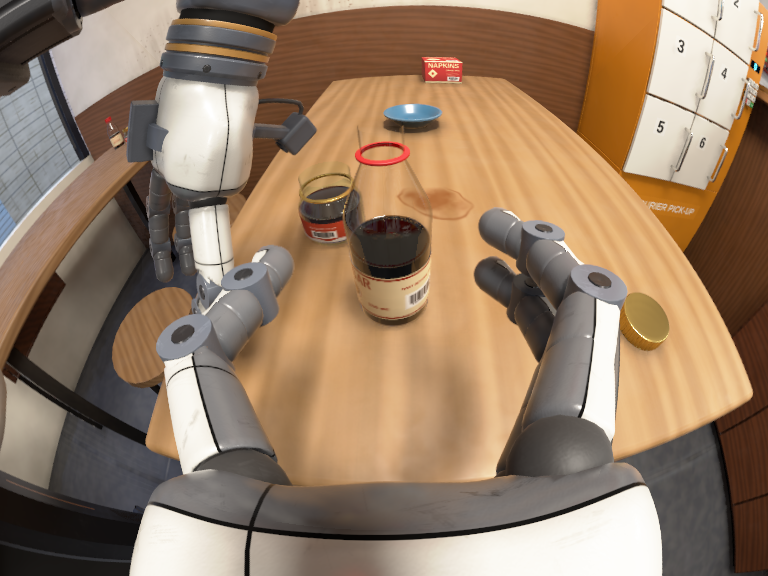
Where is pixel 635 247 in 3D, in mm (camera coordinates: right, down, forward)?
(299, -48, 280)

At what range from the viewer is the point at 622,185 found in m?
0.369

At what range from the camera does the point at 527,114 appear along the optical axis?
0.567m

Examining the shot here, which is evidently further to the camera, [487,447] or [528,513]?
[487,447]

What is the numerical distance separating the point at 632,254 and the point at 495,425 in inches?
10.39

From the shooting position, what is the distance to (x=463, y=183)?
14.57 inches

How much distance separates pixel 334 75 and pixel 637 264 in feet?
3.652

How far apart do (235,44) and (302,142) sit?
0.095 meters

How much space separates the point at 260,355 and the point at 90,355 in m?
1.724

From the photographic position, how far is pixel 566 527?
0.074ft

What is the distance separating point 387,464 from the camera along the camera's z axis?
0.173m

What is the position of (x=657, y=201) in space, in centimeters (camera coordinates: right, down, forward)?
(109.0, -34.5, 85.3)

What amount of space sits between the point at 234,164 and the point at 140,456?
1.290 m

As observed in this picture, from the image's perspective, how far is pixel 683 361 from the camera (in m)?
0.184

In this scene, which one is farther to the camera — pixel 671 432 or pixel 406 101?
pixel 406 101

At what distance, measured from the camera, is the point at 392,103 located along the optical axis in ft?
2.047

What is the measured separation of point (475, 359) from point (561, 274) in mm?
151

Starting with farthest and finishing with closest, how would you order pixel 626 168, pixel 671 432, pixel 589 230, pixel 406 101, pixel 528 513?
1. pixel 626 168
2. pixel 406 101
3. pixel 589 230
4. pixel 671 432
5. pixel 528 513

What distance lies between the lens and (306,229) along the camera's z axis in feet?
0.978

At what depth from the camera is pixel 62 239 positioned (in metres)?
0.432

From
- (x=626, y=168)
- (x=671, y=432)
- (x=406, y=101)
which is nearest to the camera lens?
(x=671, y=432)

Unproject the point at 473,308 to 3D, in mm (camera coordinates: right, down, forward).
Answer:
(73, 17, 246)
